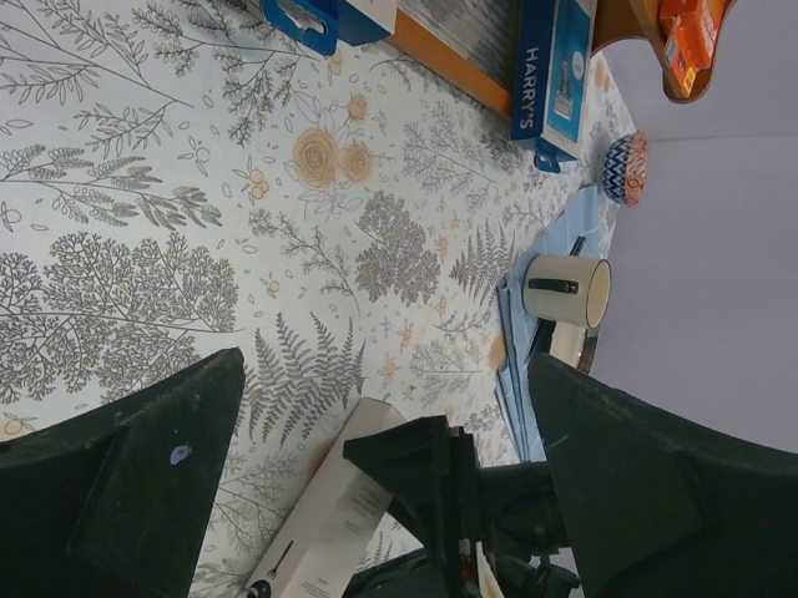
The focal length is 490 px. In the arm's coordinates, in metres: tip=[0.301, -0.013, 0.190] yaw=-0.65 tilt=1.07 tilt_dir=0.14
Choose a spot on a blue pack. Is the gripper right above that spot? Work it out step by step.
Blue pack: pixel (550, 90)
Going straight down, the gripper lands at: (128, 295)
Gap right in the picture ~ 0.369 m
Gap up in the picture ~ 0.154 m
Picture right, in the arm's axes = (cos(yaw), sin(yaw)) = (cos(-0.65), sin(-0.65)) = (0.796, -0.605)
Picture up, in the arm's axes = (-sin(yaw), cos(yaw)) = (0.605, 0.796)
Move = gap right * picture right + gap up * picture up = 0.369 * (0.796, -0.605) + 0.154 * (0.605, 0.796) = (0.387, -0.101) m
Target = tip + move = (0.301, -0.013) + (0.387, -0.101) = (0.688, -0.114) m
Length of the move = sqrt(0.387**2 + (-0.101)**2) = 0.400 m
Lined up (within 0.02 m)? 0.400 >= 0.02, so no
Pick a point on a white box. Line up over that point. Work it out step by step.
White box: pixel (314, 555)
Going straight down, the gripper lands at: (128, 295)
Gap right in the picture ~ 0.097 m
Gap up in the picture ~ -0.202 m
Picture right, in the arm's axes = (cos(yaw), sin(yaw)) = (cos(-0.65), sin(-0.65)) = (0.796, -0.605)
Picture up, in the arm's axes = (-sin(yaw), cos(yaw)) = (0.605, 0.796)
Move = gap right * picture right + gap up * picture up = 0.097 * (0.796, -0.605) + (-0.202) * (0.605, 0.796) = (-0.045, -0.219) m
Target = tip + move = (0.301, -0.013) + (-0.045, -0.219) = (0.256, -0.232) m
Length of the move = sqrt((-0.045)**2 + (-0.219)**2) = 0.224 m
Already lined up (within 0.02 m)? 0.224 >= 0.02, so no
